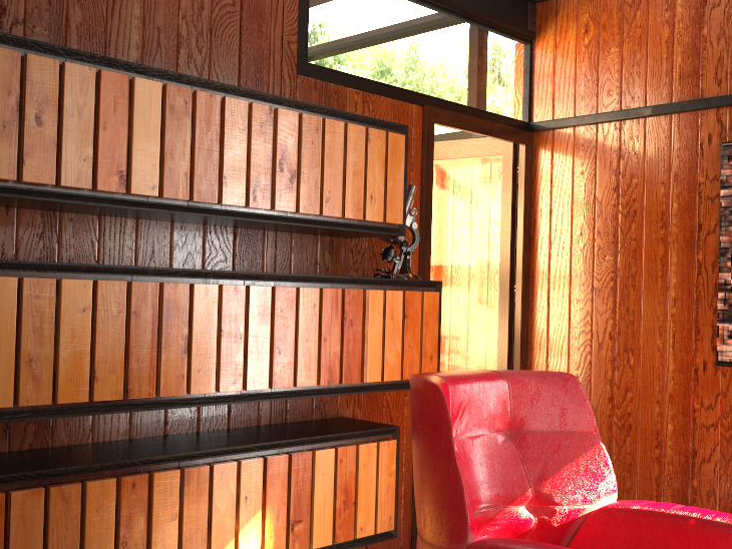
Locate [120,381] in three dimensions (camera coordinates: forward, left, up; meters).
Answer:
(2.36, 0.64, -0.28)

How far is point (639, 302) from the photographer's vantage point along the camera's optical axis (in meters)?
3.68

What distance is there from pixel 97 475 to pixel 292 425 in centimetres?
85

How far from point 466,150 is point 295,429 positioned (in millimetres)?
1855

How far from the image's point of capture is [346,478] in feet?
9.53

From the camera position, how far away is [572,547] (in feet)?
7.28

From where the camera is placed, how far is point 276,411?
10.2 feet

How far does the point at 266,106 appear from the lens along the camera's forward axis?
2.68 meters

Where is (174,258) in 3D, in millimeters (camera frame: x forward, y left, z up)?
(2837, 598, 49)

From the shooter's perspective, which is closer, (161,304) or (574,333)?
(161,304)

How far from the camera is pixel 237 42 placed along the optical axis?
3.00 meters

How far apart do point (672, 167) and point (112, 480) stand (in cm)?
249

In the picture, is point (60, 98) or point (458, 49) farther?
point (458, 49)

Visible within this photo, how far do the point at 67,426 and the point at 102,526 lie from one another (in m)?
0.39

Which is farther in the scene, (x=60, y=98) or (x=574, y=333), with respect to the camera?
(x=574, y=333)

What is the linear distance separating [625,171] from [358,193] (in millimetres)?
1409

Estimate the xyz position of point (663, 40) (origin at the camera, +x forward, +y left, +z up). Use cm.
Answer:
(365, -124, 98)

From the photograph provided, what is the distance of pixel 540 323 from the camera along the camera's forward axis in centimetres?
405

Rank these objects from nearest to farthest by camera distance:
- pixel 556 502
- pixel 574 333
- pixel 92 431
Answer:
pixel 556 502, pixel 92 431, pixel 574 333

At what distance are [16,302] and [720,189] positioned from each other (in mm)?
2550

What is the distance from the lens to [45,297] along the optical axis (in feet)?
7.31

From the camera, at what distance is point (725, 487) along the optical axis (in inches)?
133

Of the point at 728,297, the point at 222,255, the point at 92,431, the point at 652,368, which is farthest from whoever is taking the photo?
the point at 652,368
